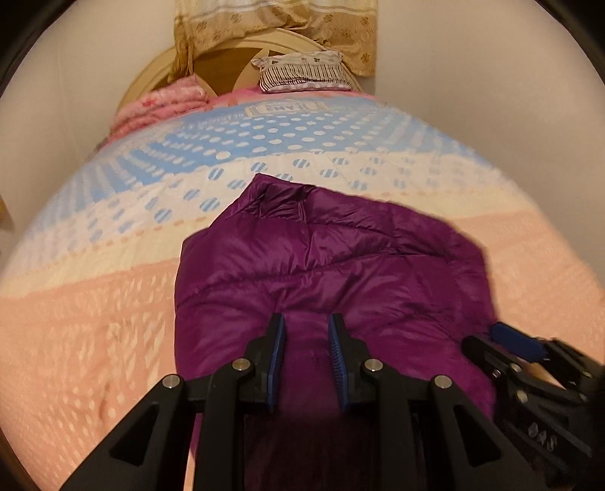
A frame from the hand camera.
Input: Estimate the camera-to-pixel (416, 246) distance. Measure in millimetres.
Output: Roughly 139 mm.
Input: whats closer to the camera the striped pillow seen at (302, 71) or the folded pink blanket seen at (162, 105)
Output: It looks like the folded pink blanket is nearer.
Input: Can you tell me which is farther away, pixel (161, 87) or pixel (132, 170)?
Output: Pixel (161, 87) is further.
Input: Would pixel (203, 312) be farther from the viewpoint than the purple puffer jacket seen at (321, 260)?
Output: no
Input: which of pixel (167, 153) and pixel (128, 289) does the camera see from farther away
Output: It would be pixel (167, 153).
